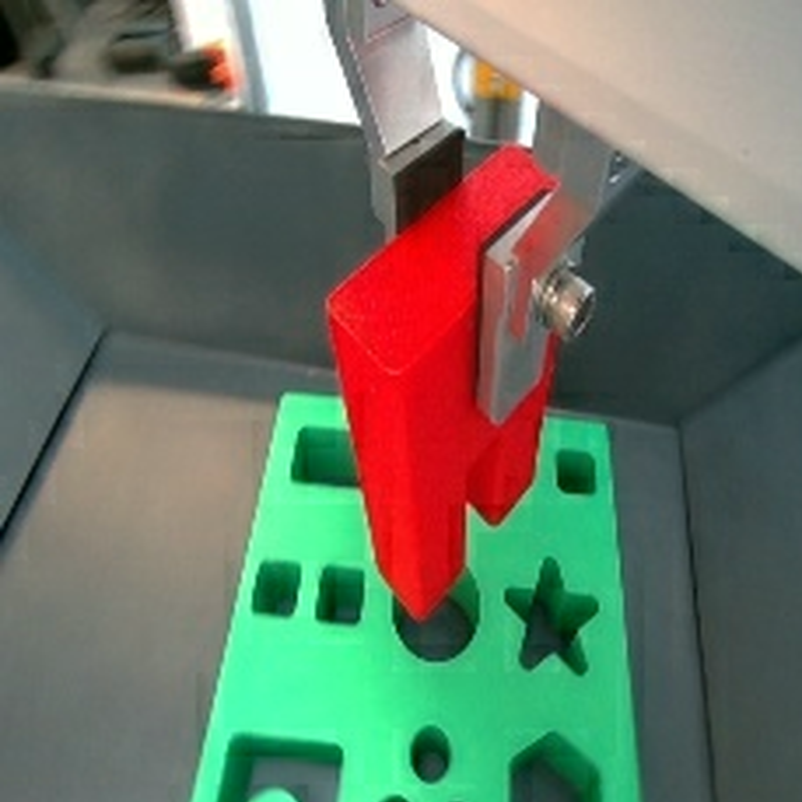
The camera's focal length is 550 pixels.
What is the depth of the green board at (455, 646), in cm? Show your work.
True span ≈ 22.7 cm
Edges: (229, 646), (625, 646)
Apparent span = 625 - 229 = 396 px
Depth = focal length * true span / apparent span = 550 * 22.7 / 396 = 31.5 cm
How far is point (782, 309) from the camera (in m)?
0.369
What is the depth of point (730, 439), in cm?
39.6
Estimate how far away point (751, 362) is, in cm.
39.7
